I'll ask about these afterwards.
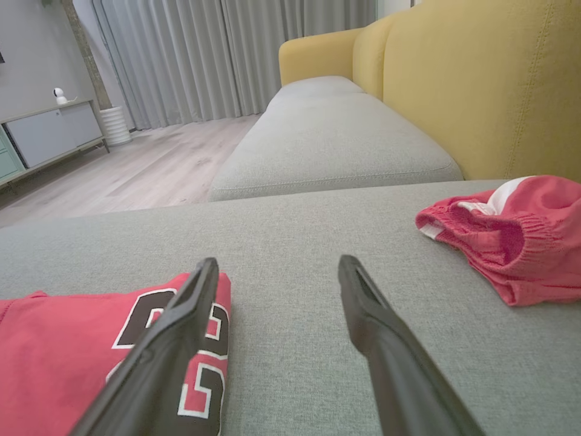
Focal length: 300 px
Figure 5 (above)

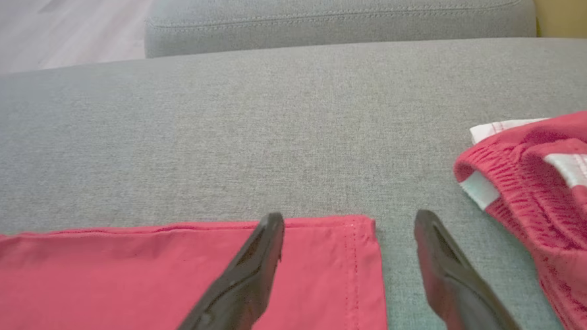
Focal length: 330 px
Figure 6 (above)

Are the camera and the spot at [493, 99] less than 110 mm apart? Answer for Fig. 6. nope
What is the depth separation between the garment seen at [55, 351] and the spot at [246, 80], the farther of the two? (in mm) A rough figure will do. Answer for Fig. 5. By about 3418 mm.
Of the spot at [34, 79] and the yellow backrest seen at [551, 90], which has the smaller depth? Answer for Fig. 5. Should be the yellow backrest seen at [551, 90].
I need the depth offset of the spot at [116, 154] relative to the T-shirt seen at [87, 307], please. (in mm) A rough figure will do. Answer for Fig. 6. The spot at [116, 154] sits 72 mm further back.
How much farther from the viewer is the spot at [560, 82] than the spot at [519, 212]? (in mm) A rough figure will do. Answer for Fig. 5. 199 mm more distance.
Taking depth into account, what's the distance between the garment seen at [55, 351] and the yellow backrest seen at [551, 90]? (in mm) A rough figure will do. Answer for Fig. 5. Best guess: 691 mm.
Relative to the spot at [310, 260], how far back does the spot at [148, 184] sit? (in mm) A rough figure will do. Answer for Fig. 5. The gap is 1554 mm.
